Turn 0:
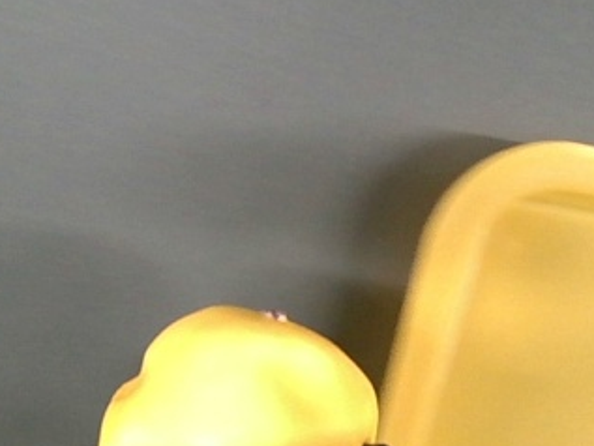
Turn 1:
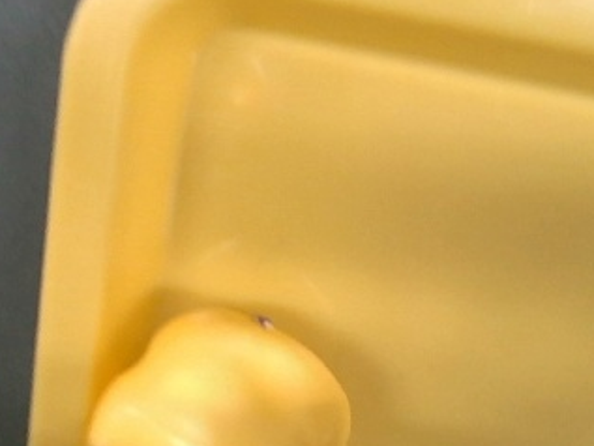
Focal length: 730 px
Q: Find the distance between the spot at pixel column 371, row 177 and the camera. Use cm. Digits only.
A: 19.0
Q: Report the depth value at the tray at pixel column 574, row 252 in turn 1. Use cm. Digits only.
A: 19.7
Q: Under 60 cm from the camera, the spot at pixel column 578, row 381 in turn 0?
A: yes
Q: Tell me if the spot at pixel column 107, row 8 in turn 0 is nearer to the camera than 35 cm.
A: yes
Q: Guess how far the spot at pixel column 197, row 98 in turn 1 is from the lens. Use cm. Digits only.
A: 18.2
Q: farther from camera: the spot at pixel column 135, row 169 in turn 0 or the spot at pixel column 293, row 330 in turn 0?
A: spot at pixel column 135, row 169 in turn 0
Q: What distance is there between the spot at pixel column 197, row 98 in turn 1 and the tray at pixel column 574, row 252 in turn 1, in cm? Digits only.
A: 10.8
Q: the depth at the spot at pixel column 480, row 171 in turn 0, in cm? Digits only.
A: 21.5
